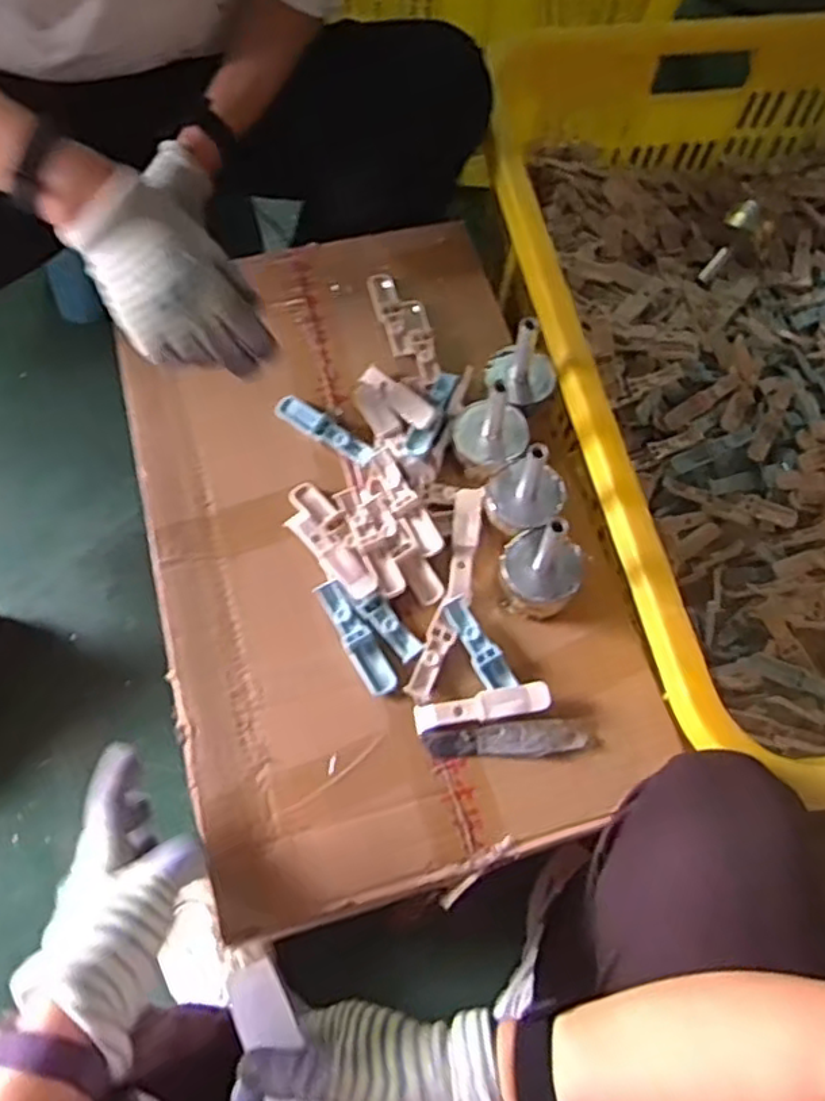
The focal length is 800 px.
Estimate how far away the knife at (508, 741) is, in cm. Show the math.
Edge pixels: (422, 738), (593, 739)
True size across the line of sight ≈ 12.4 cm
Apparent size = √((593 − 422)² + (739 − 738)²) = 171 px
Depth = focal length × true size ÷ apparent size = 800 × 12.4 ÷ 171 = 58.0 cm
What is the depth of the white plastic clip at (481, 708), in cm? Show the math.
Edge pixels: (413, 719), (550, 695)
True size across the line of sight ≈ 10.1 cm
Apparent size = √((550 − 413)² + (719 − 695)²) = 139 px
Depth = focal length × true size ÷ apparent size = 800 × 10.1 ÷ 139 = 58.1 cm
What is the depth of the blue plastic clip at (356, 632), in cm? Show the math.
Edge pixels: (327, 581), (390, 696)
True size across the line of sight ≈ 9.8 cm
Apparent size = √((390 − 327)² + (696 − 581)²) = 131 px
Depth = focal length × true size ÷ apparent size = 800 × 9.8 ÷ 131 = 59.8 cm
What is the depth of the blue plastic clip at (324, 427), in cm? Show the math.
Edge pixels: (278, 402), (373, 457)
True size across the line of sight ≈ 9.3 cm
Apparent size = √((373 − 278)² + (457 − 402)²) = 110 px
Depth = focal length × true size ÷ apparent size = 800 × 9.3 ÷ 110 = 67.6 cm
